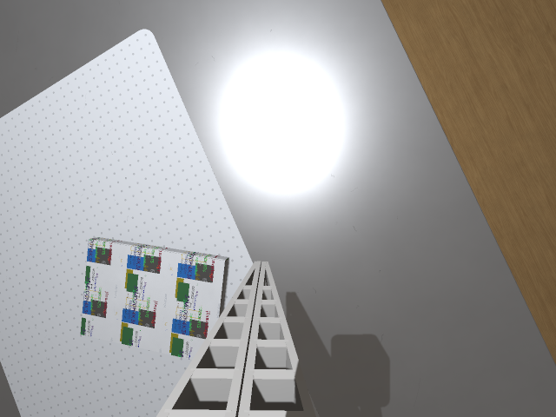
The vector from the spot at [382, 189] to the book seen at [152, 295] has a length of 30.7 cm.
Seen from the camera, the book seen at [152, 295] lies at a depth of 25.7 cm.
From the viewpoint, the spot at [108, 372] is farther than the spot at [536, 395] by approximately 6.7 cm.
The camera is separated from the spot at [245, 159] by 25.3 cm.
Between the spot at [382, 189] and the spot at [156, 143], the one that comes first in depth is the spot at [382, 189].
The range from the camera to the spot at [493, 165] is 80.2 cm.
